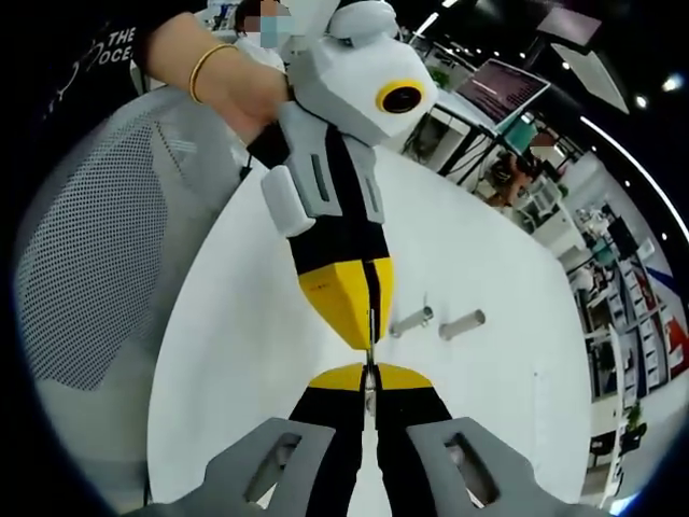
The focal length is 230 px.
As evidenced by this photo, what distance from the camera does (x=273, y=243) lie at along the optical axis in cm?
25.0

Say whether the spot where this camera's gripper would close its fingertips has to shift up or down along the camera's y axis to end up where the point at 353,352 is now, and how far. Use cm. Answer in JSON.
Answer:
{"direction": "down", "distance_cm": 3.0}

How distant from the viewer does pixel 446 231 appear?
1.331 feet

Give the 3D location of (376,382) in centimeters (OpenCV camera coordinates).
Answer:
(0.8, 5.3, 9.2)

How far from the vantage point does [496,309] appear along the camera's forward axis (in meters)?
0.354

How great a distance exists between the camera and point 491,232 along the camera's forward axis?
0.497m

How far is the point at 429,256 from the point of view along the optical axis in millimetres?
346

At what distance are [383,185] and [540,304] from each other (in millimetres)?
502

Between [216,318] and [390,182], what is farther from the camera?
[390,182]

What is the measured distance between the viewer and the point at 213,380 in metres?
0.153

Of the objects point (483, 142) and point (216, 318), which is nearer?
point (216, 318)

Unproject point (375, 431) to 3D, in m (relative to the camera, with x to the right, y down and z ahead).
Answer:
(0.017, 0.168, 0.184)

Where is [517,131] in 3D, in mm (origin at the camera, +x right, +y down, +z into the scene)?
(1163, -965, 1165)

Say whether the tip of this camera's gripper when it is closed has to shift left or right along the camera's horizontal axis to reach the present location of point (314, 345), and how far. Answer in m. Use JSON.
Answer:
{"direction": "left", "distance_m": 0.047}

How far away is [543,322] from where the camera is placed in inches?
16.46

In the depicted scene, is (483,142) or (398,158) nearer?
(398,158)

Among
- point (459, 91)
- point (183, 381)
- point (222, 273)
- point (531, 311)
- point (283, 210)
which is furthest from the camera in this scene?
point (459, 91)

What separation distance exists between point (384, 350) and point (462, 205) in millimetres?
416

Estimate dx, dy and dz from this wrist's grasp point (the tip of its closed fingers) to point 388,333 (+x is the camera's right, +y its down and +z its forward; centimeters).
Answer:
(2.9, 1.7, 12.4)

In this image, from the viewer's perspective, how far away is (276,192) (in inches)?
3.69

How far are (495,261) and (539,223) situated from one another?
3380 millimetres

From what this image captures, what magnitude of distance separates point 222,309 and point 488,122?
2.256 feet

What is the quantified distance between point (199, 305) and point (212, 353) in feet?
0.162

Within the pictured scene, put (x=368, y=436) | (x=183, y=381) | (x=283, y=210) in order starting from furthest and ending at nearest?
(x=368, y=436)
(x=183, y=381)
(x=283, y=210)

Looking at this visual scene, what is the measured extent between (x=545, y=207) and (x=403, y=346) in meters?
3.741

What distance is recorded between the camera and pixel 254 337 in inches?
7.51

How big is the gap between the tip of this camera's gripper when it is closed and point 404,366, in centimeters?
13.1
